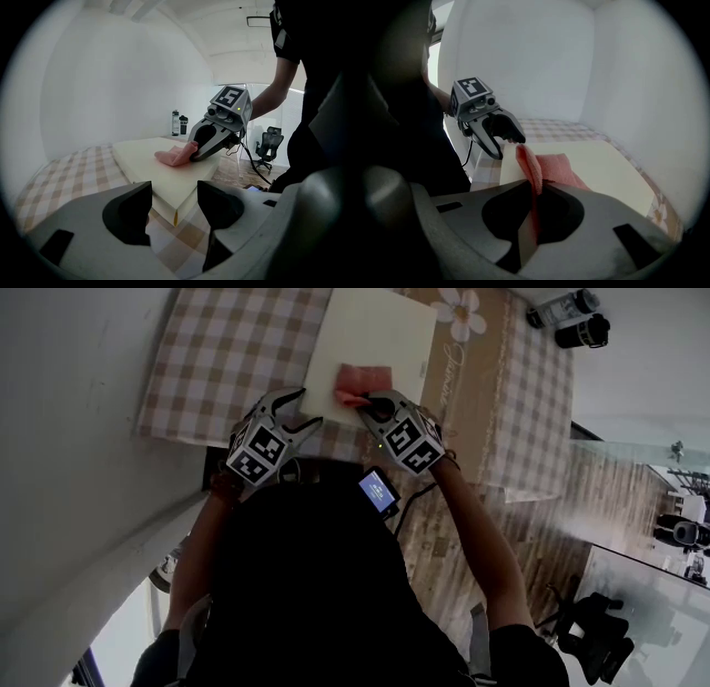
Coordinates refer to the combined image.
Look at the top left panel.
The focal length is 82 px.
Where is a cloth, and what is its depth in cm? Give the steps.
Pixel: (173, 157)
Opposite edges: (159, 161), (197, 150)
Apparent span = √((197 − 159)² + (161 − 150)²) = 40 px
Physical span ≈ 8.3 cm
Distance = focal length × physical span ÷ apparent span = 82 × 8.3 ÷ 40 = 17.0 cm
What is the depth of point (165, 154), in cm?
17.2
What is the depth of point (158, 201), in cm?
10.1
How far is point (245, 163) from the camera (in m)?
1.846
